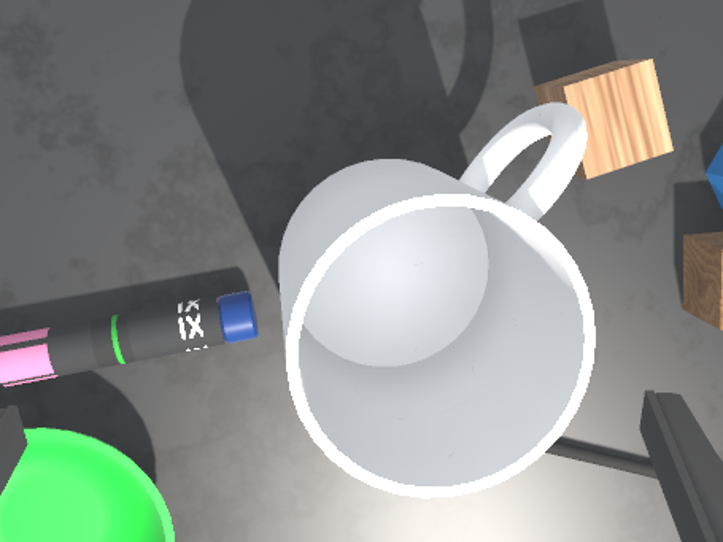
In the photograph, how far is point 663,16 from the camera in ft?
1.034

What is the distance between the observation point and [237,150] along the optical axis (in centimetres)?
30.9

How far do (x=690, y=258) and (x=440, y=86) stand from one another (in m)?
0.118

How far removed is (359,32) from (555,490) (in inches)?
7.74

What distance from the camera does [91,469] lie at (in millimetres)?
323

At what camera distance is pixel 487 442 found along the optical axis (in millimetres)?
248

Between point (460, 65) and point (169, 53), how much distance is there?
10.2 centimetres

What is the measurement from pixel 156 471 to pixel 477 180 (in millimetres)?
161

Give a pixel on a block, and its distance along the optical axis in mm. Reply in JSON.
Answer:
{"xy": [614, 113], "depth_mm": 287}

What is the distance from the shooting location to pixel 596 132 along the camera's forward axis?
11.34 inches

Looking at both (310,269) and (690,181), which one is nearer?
(310,269)

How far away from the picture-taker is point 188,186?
30.9 centimetres

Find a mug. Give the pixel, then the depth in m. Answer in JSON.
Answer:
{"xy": [437, 315], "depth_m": 0.326}

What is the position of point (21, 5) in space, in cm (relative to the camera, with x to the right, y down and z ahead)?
(-11.2, -8.8, 29.1)

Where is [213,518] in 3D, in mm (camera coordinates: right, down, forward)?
(-56, 94, 337)

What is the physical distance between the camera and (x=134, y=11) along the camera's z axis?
11.62 inches

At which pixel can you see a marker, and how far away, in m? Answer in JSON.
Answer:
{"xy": [104, 342], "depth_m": 0.301}

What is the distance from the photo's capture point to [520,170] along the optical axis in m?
0.321
